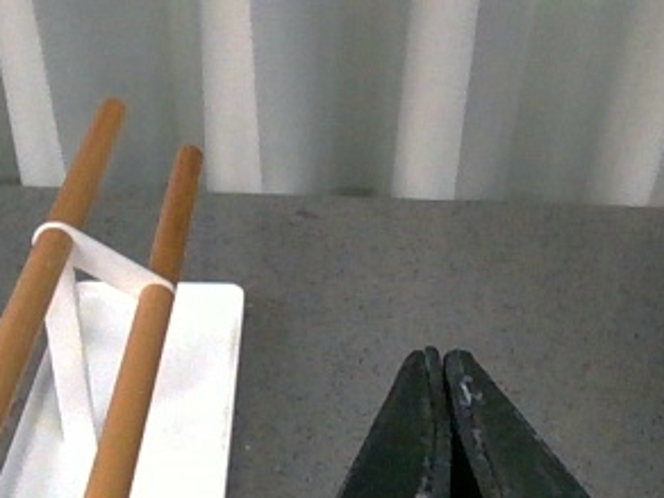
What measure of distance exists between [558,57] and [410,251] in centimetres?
17.8

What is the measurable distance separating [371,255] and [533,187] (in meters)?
0.165

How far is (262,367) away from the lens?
0.523 m

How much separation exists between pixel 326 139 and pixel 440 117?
88 millimetres

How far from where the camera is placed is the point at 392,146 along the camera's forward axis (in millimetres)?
679

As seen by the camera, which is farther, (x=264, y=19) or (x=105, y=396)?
(x=264, y=19)

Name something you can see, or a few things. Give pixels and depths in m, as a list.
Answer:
- desktop [637,319]: 0.574 m

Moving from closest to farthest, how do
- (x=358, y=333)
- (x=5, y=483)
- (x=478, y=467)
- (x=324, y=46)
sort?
(x=478, y=467) < (x=5, y=483) < (x=358, y=333) < (x=324, y=46)

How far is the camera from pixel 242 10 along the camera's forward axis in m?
0.582

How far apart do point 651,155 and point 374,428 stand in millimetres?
626

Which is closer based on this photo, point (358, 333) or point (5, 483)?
point (5, 483)

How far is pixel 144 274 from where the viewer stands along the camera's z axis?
0.390 m

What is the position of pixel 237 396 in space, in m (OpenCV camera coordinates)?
(-0.051, 0.080, 0.503)

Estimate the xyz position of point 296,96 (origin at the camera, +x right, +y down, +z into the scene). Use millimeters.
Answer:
(-24, -107, 634)

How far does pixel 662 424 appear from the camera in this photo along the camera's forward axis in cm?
49.9

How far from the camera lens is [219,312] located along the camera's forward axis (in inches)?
21.86

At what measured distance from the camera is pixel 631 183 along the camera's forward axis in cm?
68.3

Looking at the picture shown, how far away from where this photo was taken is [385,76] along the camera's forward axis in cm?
64.7
